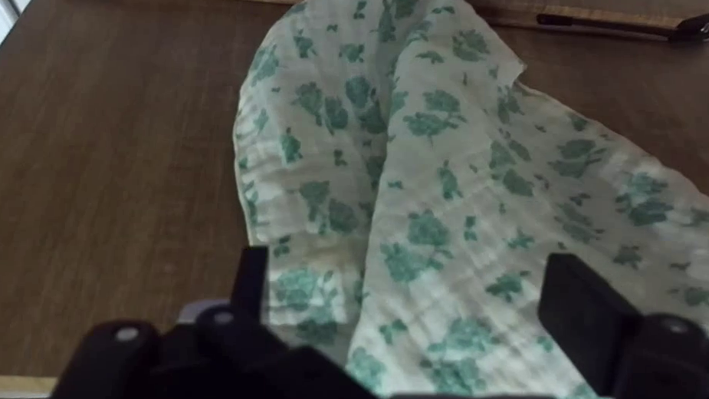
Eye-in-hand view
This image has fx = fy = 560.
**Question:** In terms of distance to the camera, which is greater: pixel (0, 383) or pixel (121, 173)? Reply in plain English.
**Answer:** Looks like pixel (121, 173).

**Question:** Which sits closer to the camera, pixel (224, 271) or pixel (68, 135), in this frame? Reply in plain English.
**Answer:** Pixel (224, 271) is closest.

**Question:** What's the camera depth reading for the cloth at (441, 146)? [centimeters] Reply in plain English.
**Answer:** Depth: 20.2 cm.

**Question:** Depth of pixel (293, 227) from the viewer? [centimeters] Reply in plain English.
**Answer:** Roughly 18.2 cm from the viewpoint.

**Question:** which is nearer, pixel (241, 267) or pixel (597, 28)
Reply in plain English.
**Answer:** It's pixel (241, 267).

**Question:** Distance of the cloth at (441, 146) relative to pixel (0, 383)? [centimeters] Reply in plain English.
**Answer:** They're about 15.6 cm apart.

